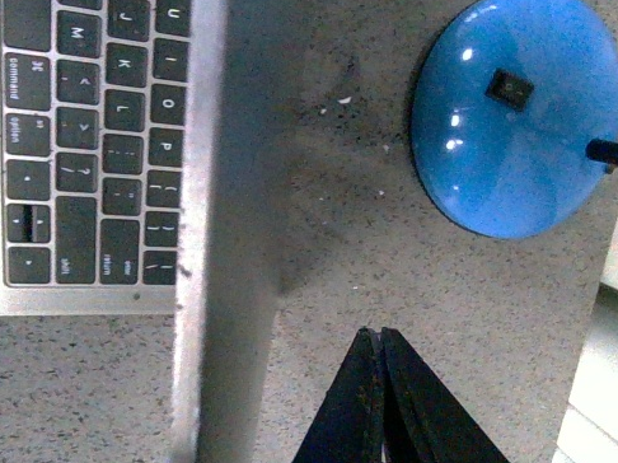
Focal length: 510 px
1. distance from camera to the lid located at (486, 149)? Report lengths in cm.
It's about 26.4 centimeters away.
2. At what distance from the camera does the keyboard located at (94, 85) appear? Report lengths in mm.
Estimated at 214 millimeters.
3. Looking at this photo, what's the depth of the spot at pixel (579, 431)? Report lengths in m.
The spot at pixel (579, 431) sits about 0.356 meters away.
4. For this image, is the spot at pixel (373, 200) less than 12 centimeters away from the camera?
no
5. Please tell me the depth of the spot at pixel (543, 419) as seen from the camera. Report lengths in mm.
The depth is 360 millimeters.
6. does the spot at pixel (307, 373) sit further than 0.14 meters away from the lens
yes
